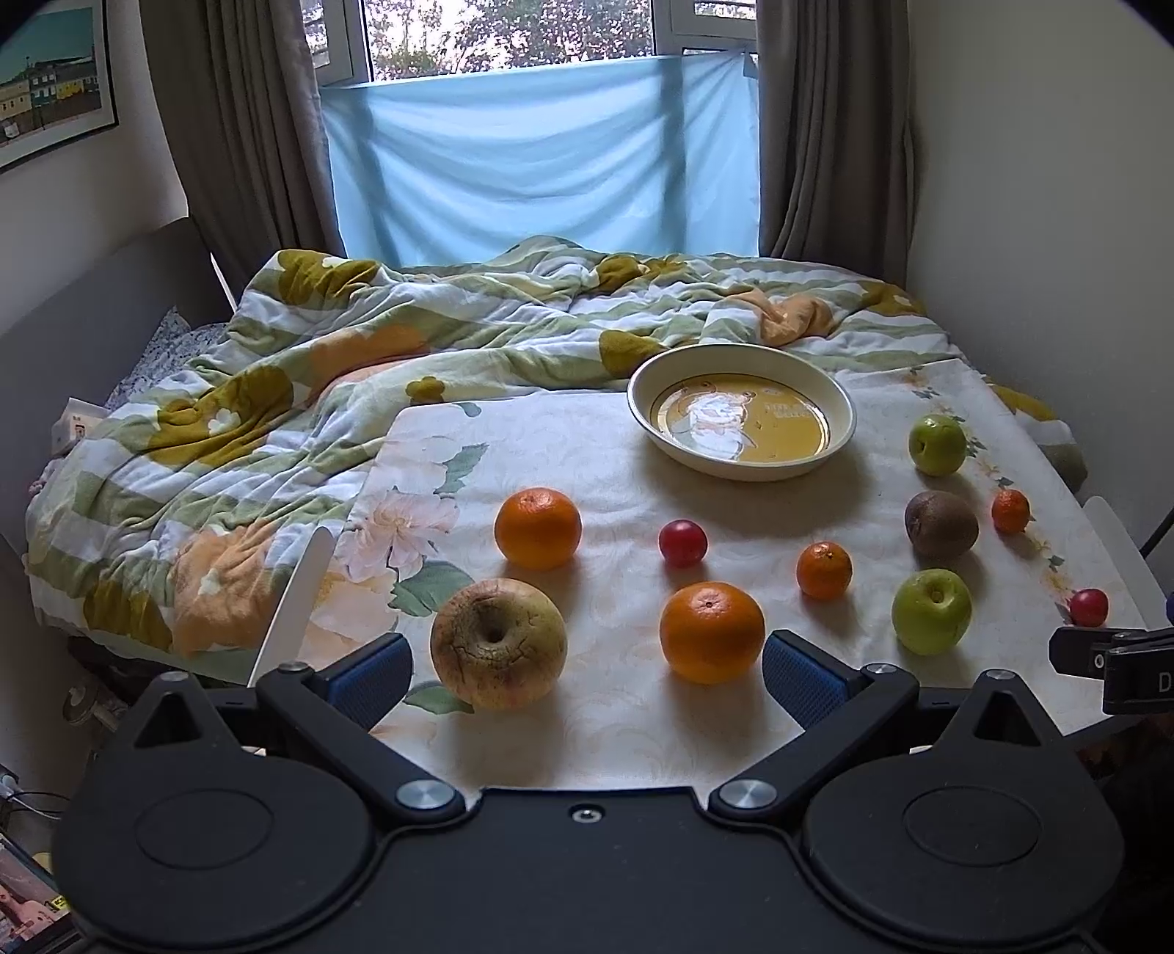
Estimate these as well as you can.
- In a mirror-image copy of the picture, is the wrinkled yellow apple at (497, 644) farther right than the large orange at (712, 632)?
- Yes
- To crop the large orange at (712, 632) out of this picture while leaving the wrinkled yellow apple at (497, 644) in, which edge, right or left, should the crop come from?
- Right
